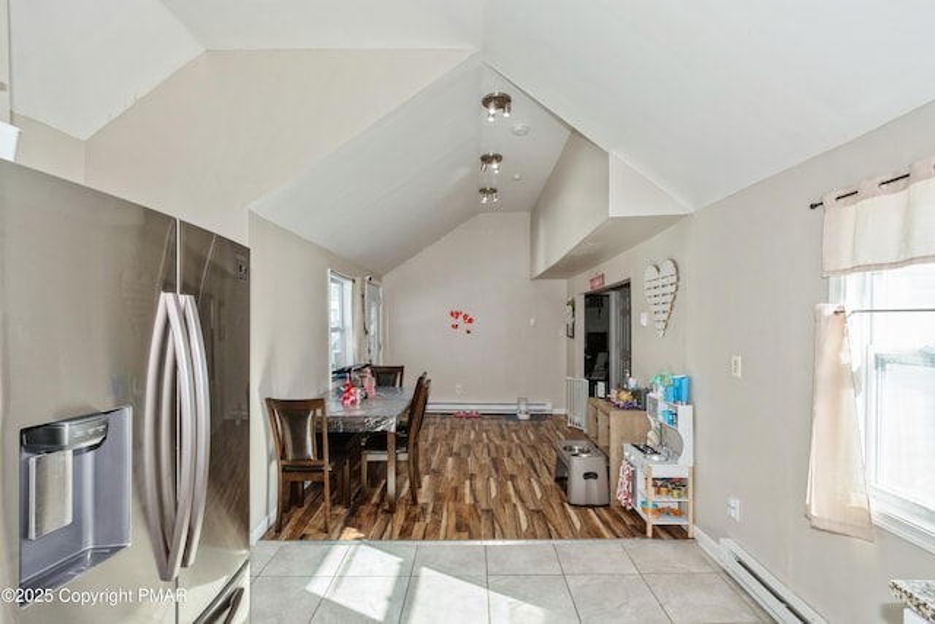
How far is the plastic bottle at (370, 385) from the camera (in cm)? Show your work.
Edge pixels: (369, 367), (369, 398)
Actual size ≈ 30.5 cm
Apparent size = 398 − 367 = 31 px
Focal length ≈ 460 px
Distance from the camera = focal length × actual size / apparent size = 460 × 30.5 / 31 = 452.6 cm
